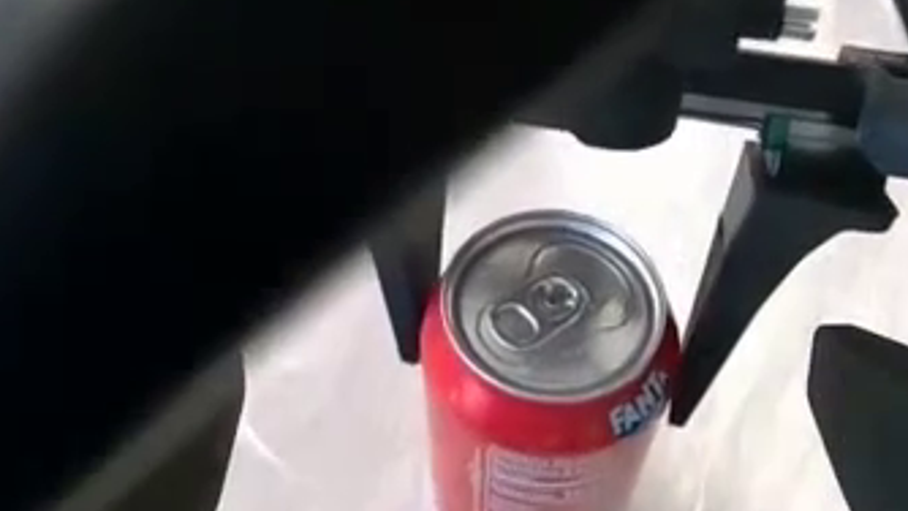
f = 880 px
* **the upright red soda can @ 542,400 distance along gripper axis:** 0.082 metres
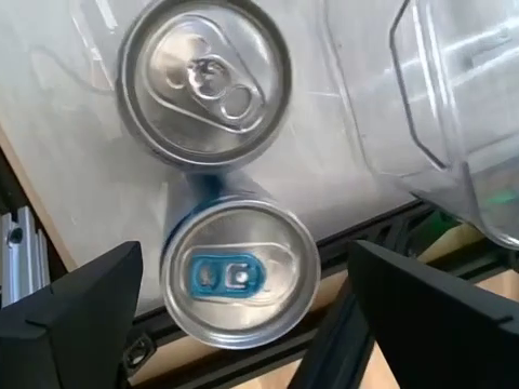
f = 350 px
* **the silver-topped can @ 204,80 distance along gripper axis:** 0.022 metres
